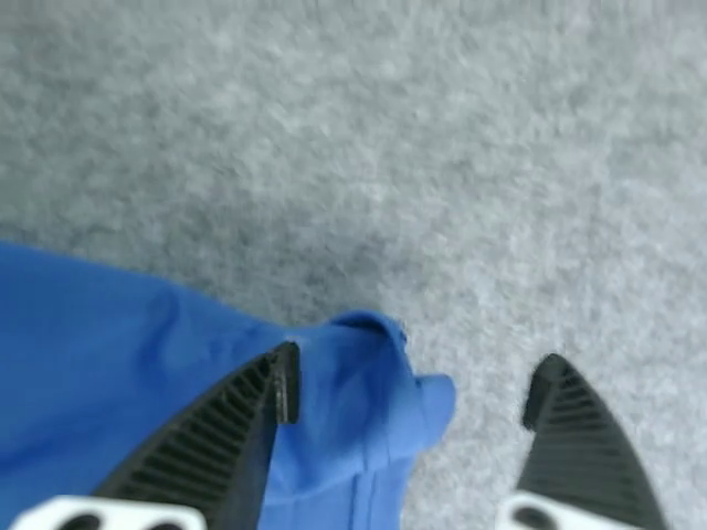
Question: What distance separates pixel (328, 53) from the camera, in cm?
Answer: 16.3

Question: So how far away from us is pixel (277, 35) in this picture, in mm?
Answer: 162

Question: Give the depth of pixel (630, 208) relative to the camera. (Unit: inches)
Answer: 6.5

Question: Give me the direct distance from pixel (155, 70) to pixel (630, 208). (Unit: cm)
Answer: 16.0

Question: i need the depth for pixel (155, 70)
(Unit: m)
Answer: 0.162

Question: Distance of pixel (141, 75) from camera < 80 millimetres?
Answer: No.

